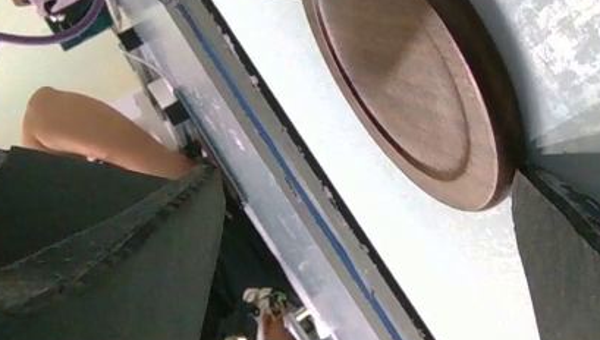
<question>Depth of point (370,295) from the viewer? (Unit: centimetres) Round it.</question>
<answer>About 40 centimetres</answer>
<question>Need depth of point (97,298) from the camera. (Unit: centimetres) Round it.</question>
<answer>About 9 centimetres</answer>
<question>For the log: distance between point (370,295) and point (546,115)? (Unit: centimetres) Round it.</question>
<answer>About 29 centimetres</answer>
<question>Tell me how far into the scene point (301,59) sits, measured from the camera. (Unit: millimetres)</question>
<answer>About 259 millimetres</answer>
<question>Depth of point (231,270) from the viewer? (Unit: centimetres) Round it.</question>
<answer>About 104 centimetres</answer>
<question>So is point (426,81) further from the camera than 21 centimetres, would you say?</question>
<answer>Nope</answer>
